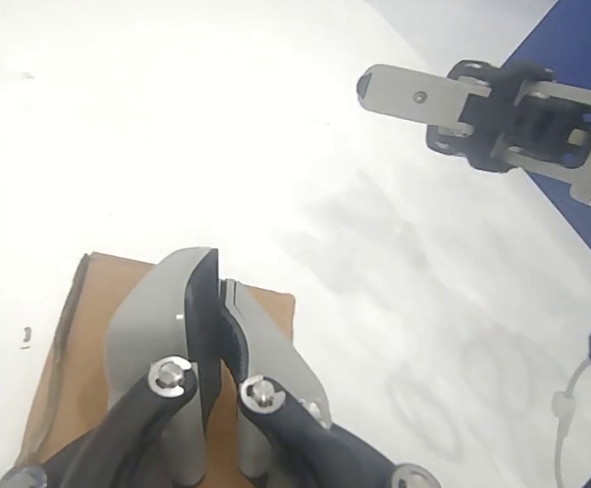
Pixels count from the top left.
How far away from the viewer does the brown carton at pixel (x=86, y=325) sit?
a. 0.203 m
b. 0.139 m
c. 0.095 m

b. 0.139 m

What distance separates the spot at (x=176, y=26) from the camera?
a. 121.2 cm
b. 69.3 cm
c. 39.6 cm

c. 39.6 cm

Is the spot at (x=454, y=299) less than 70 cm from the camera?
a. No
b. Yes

b. Yes

